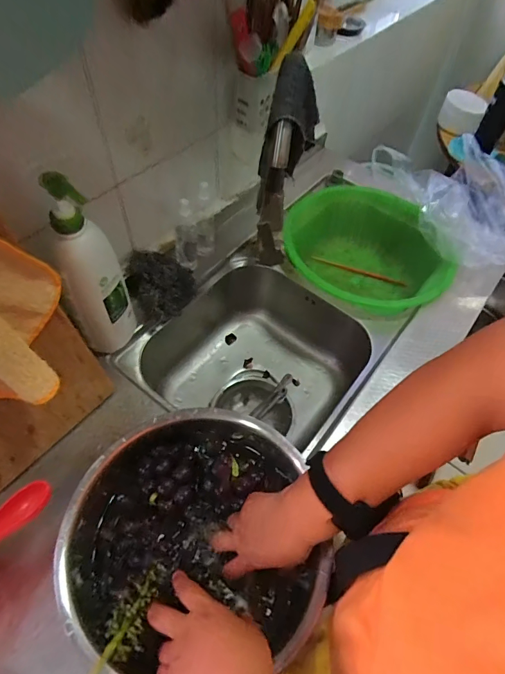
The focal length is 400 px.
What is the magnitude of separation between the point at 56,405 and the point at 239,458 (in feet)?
0.85

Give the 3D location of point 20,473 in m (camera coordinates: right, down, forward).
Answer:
(-0.311, 0.183, 0.534)

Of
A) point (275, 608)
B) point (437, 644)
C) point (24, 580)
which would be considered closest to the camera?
point (437, 644)

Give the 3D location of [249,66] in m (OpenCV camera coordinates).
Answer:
(-0.004, -0.406, 0.611)

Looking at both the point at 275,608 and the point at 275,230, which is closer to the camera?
the point at 275,608

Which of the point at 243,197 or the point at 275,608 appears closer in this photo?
the point at 275,608

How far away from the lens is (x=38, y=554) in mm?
499

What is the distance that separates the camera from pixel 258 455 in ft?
1.73

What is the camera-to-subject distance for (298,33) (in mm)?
606

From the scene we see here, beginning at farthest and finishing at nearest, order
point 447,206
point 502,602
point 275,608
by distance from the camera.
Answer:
1. point 447,206
2. point 275,608
3. point 502,602

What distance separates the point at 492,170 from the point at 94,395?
926mm

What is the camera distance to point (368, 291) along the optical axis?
883 millimetres

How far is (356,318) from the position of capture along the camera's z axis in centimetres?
75.7

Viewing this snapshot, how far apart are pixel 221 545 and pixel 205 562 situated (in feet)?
0.08

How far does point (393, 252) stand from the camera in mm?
915

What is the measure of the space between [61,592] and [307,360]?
2.017 ft

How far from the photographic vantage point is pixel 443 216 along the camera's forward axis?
0.77 m

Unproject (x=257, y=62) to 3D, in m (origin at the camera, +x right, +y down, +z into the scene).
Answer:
(0.008, -0.409, 0.606)

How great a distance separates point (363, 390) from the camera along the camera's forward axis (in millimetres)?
660

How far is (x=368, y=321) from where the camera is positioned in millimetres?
750

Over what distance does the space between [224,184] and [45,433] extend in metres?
0.54

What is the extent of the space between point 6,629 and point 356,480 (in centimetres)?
43.5

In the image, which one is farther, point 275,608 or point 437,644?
point 275,608
